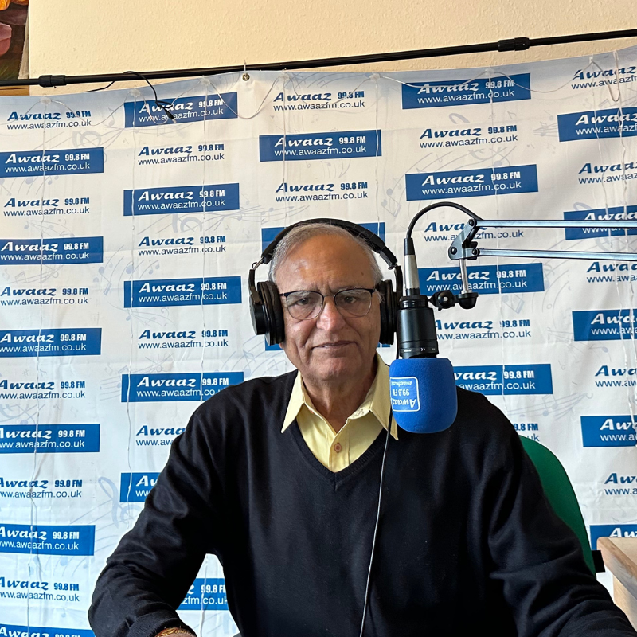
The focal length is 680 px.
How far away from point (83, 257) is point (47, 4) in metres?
1.12

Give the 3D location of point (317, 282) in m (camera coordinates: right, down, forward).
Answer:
(0.00, -0.07, 1.39)

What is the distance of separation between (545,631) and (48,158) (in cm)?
244

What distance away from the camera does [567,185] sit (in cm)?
236

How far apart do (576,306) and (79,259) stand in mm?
1845

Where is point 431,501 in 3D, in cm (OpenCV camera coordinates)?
(22, 35, 127)

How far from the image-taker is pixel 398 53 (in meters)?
2.45

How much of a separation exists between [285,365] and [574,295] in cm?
104

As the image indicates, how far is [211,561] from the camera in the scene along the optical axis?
93.9 inches

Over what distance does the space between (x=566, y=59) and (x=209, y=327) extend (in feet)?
5.27

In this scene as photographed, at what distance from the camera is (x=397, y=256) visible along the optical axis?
2.45 metres

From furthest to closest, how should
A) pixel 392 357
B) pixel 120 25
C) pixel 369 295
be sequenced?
pixel 120 25, pixel 392 357, pixel 369 295

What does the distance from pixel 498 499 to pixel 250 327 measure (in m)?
1.40

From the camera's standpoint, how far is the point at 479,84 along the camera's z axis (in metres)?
2.46

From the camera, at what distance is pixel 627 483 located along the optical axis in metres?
2.21

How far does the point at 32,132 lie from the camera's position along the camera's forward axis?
2.73 metres

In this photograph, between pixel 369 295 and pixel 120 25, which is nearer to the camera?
pixel 369 295

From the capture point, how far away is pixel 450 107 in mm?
2462

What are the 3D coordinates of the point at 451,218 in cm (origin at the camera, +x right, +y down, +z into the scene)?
(48, -36, 242)

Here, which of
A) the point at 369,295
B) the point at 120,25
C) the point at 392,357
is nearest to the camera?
the point at 369,295

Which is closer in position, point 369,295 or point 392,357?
point 369,295

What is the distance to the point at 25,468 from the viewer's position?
2.55 m
